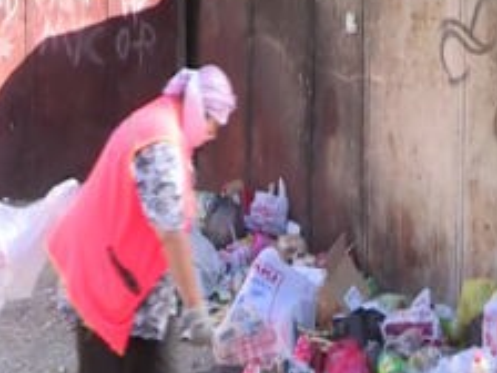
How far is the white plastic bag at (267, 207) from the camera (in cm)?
810.9
